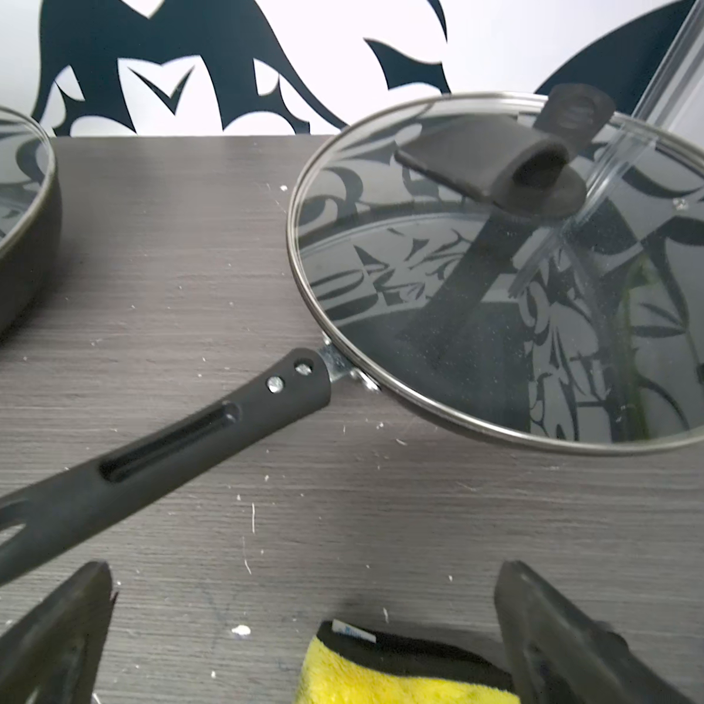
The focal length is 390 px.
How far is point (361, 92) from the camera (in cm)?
47.8
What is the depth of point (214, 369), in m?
0.312
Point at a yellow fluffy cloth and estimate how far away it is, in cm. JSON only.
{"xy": [390, 668], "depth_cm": 18.4}
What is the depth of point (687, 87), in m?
0.433
